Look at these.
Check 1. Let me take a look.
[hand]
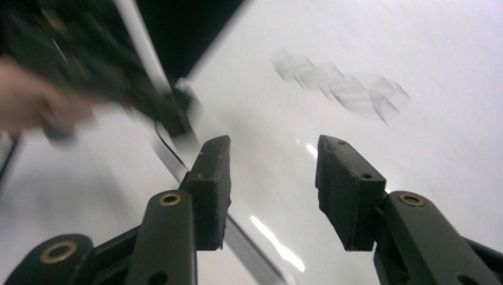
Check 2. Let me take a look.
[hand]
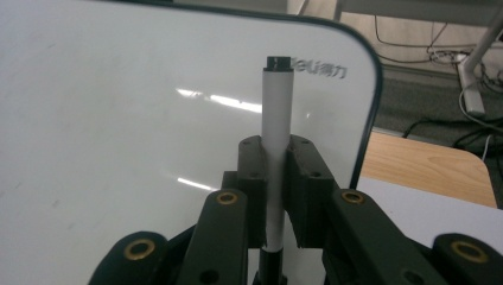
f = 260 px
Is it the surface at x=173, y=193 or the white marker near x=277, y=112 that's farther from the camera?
The surface at x=173, y=193.
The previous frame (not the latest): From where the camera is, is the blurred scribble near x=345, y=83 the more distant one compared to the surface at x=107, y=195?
No.
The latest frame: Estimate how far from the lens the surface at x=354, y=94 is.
0.119m.
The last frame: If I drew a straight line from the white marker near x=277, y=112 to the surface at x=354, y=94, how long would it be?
0.050m.
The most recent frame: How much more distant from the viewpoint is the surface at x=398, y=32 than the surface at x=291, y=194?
1.653m.
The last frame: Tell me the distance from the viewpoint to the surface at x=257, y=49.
0.132m.
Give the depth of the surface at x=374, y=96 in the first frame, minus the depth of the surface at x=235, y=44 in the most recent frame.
0.088m.
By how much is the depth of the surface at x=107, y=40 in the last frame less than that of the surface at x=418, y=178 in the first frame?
0.025m.
